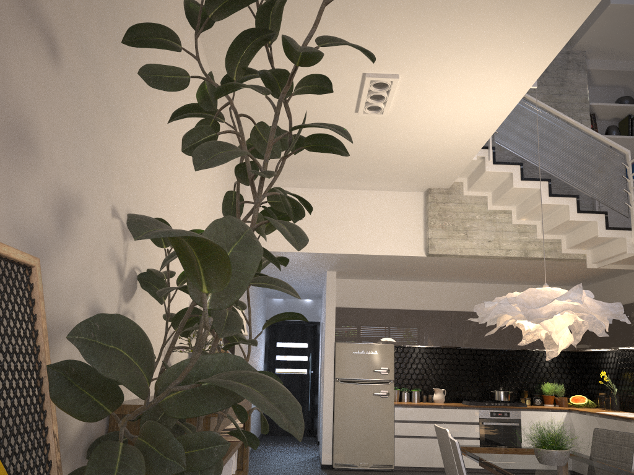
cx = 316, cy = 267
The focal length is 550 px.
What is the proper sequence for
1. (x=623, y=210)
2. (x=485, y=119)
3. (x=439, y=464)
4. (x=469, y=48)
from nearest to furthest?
(x=469, y=48)
(x=485, y=119)
(x=623, y=210)
(x=439, y=464)

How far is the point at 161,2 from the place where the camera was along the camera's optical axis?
2.79 metres

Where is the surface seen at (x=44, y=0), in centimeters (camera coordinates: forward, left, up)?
(159, 79, 77)

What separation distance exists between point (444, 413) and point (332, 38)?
6962 millimetres

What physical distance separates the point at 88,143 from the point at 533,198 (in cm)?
531

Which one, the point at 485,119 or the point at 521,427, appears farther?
the point at 521,427

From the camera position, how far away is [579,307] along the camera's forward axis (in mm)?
3754

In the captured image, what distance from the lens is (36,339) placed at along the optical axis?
1.38m

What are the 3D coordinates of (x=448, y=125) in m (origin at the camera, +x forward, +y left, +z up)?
(4.98, -1.20, 1.30)

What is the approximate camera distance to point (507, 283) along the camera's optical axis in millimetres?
8528

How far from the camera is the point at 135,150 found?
246cm

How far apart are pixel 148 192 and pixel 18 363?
1.34m

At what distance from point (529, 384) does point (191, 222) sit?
21.4ft

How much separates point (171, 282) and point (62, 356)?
143cm

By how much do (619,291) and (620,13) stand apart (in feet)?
11.7

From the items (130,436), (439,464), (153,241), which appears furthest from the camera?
(439,464)

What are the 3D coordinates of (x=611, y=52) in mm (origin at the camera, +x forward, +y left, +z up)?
(7089, -3807, 2788)

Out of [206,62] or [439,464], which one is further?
[439,464]

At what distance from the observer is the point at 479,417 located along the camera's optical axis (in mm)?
7629

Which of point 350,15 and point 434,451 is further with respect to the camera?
point 434,451

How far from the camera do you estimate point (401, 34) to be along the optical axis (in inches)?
144

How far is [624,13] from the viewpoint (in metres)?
6.34

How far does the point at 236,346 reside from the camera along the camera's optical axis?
21.1 ft
